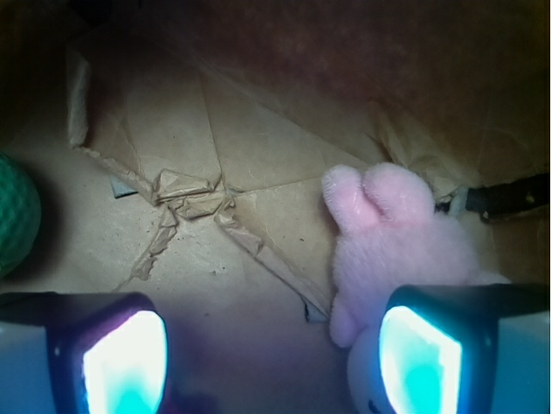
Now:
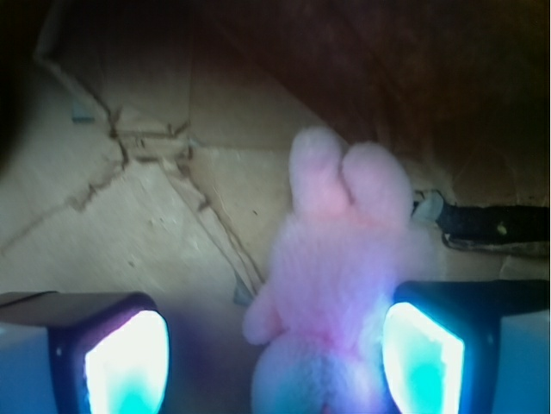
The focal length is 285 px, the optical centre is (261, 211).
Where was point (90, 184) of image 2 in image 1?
[151, 252]
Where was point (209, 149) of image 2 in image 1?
[247, 194]
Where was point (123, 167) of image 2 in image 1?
[176, 229]
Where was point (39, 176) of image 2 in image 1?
[98, 257]
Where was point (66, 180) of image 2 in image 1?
[126, 254]
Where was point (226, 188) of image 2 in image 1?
[271, 224]
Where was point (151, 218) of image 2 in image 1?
[214, 268]
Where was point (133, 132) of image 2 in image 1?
[177, 195]
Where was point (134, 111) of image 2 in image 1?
[171, 176]
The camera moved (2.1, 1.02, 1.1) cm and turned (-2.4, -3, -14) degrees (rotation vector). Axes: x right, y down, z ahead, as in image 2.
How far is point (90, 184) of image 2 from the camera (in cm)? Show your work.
Match in image 1: (151, 252)
Lens distortion: small
With the camera's turn undone = (151, 252) rotated by (2.4, 3, 14) degrees = (163, 214)
Parallax in x = 163 − 90 = 73 px
Pixels from centre = 163 − 261 = -98 px
Depth = (focal length × move right − pixels from centre × move ahead) ÷ parallax = (285 × 2.1 − (-98) × 1.1) ÷ 73 = (598.5 − (-107.8)) ÷ 73 = 706.3 ÷ 73 = 9.7 cm
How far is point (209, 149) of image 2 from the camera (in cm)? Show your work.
Match in image 1: (247, 194)
Lens distortion: small
With the camera's turn undone = (247, 194) rotated by (2.4, 3, 14) degrees = (268, 181)
Parallax in x = 268 − 209 = 59 px
Pixels from centre = 268 − 261 = 7 px
Depth = (focal length × move right − pixels from centre × move ahead) ÷ parallax = (285 × 2.1 − 7 × 1.1) ÷ 59 = (598.5 − 7.7) ÷ 59 = 590.8 ÷ 59 = 10.0 cm
